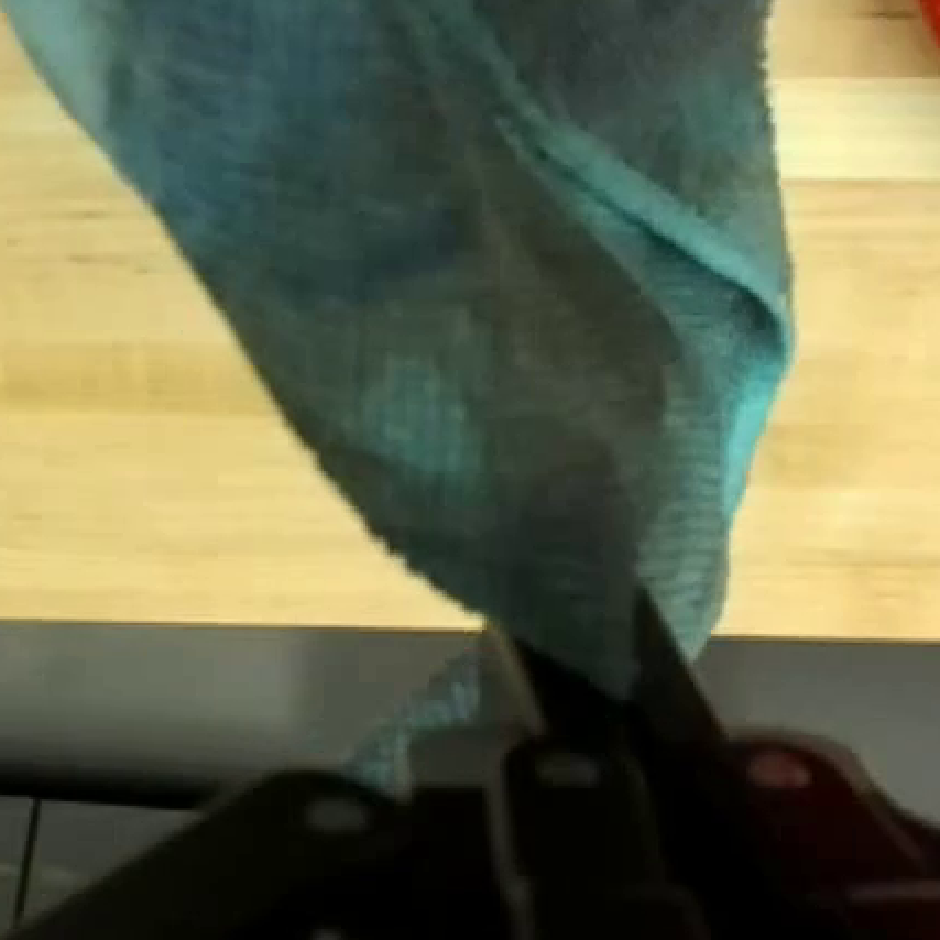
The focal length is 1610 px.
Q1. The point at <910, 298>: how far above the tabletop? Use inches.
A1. 0.0 inches.

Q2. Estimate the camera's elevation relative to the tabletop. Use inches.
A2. 11.5 inches.

